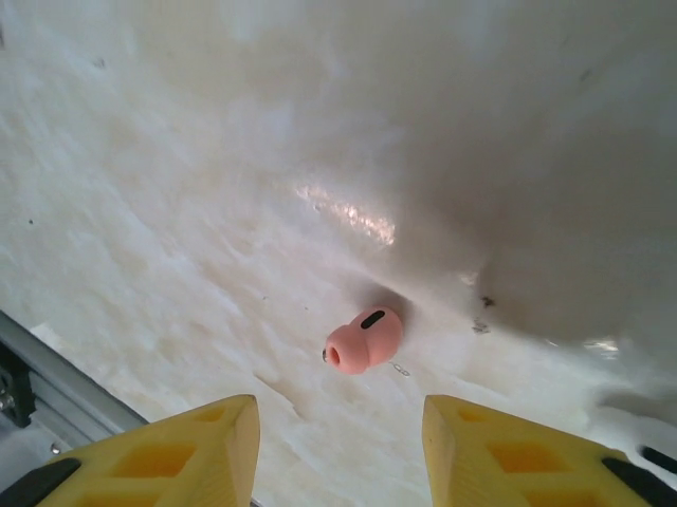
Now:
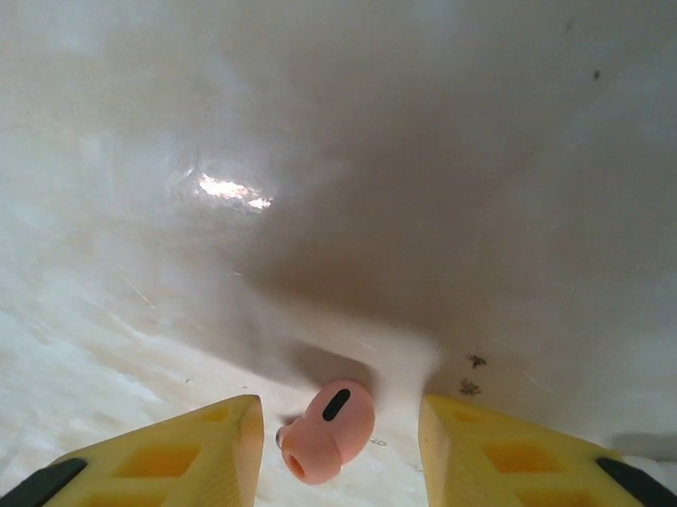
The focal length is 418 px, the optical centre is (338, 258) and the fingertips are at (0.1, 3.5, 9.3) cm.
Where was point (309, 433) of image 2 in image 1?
[348, 333]
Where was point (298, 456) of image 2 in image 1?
[337, 347]
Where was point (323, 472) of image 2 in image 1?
[354, 366]
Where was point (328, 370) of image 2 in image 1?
[372, 297]
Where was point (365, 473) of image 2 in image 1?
[389, 402]
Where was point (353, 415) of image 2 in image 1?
[385, 328]
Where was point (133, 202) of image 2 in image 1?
[256, 148]
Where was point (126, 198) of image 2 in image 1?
[252, 145]
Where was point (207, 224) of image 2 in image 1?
[304, 169]
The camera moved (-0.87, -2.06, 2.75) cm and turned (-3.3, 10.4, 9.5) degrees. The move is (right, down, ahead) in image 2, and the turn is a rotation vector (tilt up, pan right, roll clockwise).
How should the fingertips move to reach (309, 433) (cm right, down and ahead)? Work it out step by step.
In image 1: (348, 333)
Lens distortion: small
With the camera's turn undone = (348, 333) rotated by (3.3, -10.4, -9.5) degrees = (283, 313)
Disparity in y = 313 − 433 = -120 px
Pixels from centre = 313 − 258 = 55 px
Depth = (focal length × move down − pixels from centre × move ahead) ÷ disparity = (418 × (-2.06) − 55 × 2.75) ÷ (-120) = (-861.08 − 151.25) ÷ (-120) = -1012.33 ÷ (-120) = 8.4 cm
Right of the camera = (x − centre x) × depth ÷ focal length = (309 − 338) × 8.4 ÷ 418 = -0.6 cm
Down from the camera = (y − centre y) × depth ÷ focal length = (433 − 258) × 8.4 ÷ 418 = 3.5 cm
Offset = (right, down, depth) − fingertips = (-0.6, 3.5, 8.4) − (0.1, 3.5, 9.3) = (-0.7, 0.0, -0.9) cm
Would closing now pinch that exact spot? yes
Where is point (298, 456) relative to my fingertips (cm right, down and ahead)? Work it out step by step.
In image 1: (337, 347)
Lens distortion: small
With the camera's turn undone = (337, 347) rotated by (3.3, -10.4, -9.5) degrees = (274, 328)
Disparity in y = 328 − 456 = -128 px
Pixels from centre = 328 − 258 = 70 px
Depth = (focal length × move down − pixels from centre × move ahead) ÷ disparity = (418 × (-2.06) − 70 × 2.75) ÷ (-128) = (-861.08 − 192.5) ÷ (-128) = -1053.58 ÷ (-128) = 8.2 cm
Right of the camera = (x − centre x) × depth ÷ focal length = (298 − 338) × 8.2 ÷ 418 = -0.8 cm
Down from the camera = (y − centre y) × depth ÷ focal length = (456 − 258) × 8.2 ÷ 418 = 3.9 cm
Offset = (right, down, depth) − fingertips = (-0.8, 3.9, 8.2) − (0.1, 3.5, 9.3) = (-0.9, 0.4, -1.1) cm
Would closing now pinch that exact spot? yes
